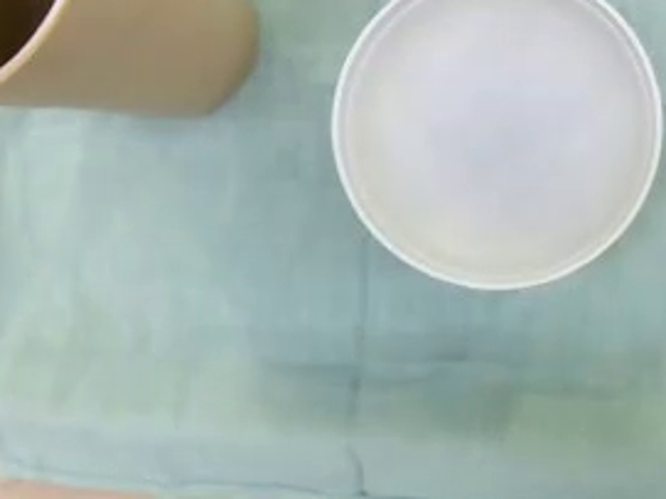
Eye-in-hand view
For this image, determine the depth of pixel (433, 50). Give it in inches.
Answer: Looks like 12.9in.
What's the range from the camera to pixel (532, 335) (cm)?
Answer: It's roughly 34.3cm from the lens.
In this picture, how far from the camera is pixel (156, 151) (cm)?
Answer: It's roughly 38.5cm from the lens.
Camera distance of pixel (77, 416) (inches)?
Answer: It's about 15.4in away.
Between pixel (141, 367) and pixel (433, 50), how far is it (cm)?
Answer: It comes to 18.4cm.
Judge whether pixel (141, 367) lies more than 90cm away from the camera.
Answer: no
